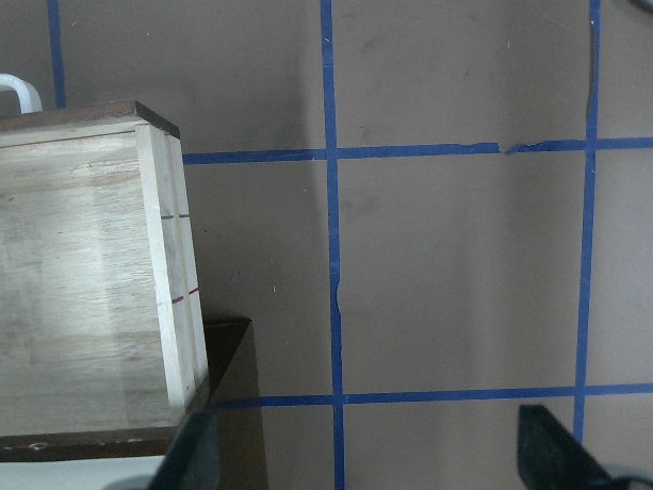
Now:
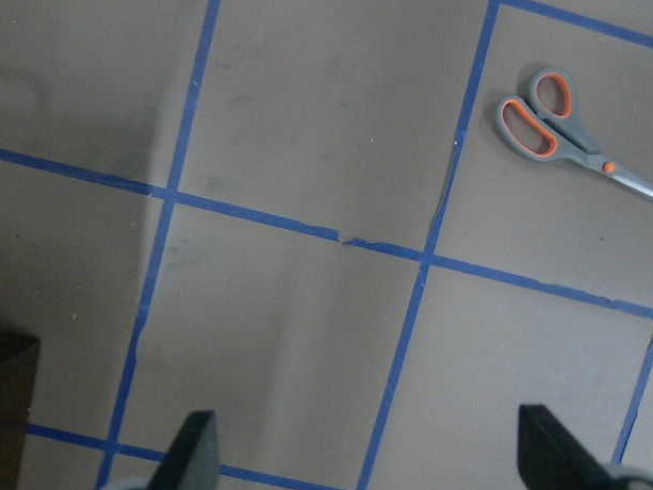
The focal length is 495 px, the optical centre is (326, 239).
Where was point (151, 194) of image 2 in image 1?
[314, 157]
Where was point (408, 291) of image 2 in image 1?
[580, 181]
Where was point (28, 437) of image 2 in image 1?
[264, 409]
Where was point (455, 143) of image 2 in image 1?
[592, 23]
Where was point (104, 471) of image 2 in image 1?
[338, 423]
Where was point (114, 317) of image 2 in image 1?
[310, 281]
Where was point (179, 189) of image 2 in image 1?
[338, 145]
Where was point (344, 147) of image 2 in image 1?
[484, 58]
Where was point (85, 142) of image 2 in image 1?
[243, 126]
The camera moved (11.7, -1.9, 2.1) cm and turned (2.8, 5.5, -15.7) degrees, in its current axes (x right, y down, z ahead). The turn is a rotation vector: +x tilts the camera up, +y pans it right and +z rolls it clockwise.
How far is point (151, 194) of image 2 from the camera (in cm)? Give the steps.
Same point in image 1: (314, 157)
Lens distortion: small
Without the rotation = (314, 157) rotated by (-2.8, -5.5, 15.7) degrees = (286, 174)
Shift in x = 286 - 151 = 135 px
Pixels from centre = 286 - 326 = -40 px
Depth = (focal length * move right - pixels from centre * move ahead) / shift = (495 * 11.7 - (-40) * 2.1) / 135 = (5791.5 - (-84)) / 135 = 5875.5 / 135 = 43.5 cm
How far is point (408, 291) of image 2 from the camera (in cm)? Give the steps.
Same point in image 1: (580, 181)
Lens distortion: small
Without the rotation = (580, 181) rotated by (-2.8, -5.5, 15.7) degrees = (525, 268)
Shift in x = 525 - 408 = 117 px
Pixels from centre = 525 - 326 = 199 px
Depth = (focal length * move right - pixels from centre * move ahead) / shift = (495 * 11.7 - 199 * 2.1) / 117 = (5791.5 - 417.9) / 117 = 5373.6 / 117 = 45.9 cm
